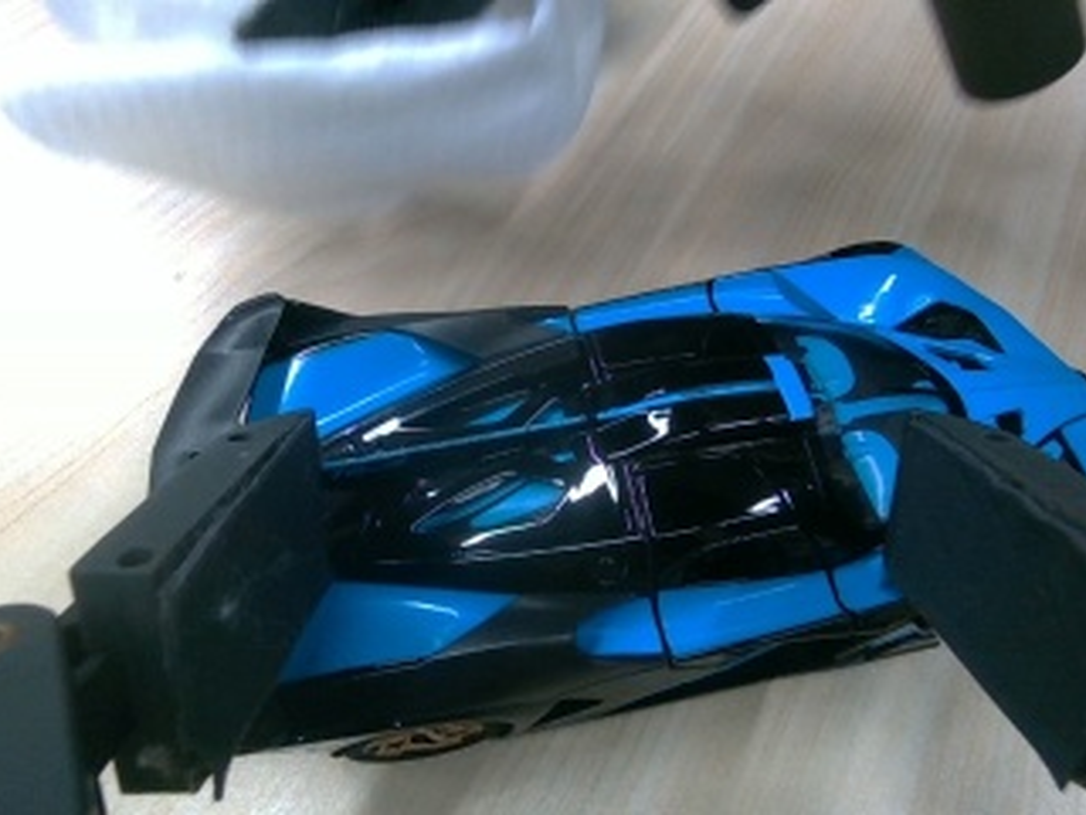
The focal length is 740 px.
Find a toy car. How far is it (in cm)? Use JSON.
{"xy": [609, 466], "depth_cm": 9.2}
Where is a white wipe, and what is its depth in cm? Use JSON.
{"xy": [134, 106], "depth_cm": 12.2}
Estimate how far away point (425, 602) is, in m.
0.086
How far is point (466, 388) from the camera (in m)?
0.100
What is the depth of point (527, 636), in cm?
8.5
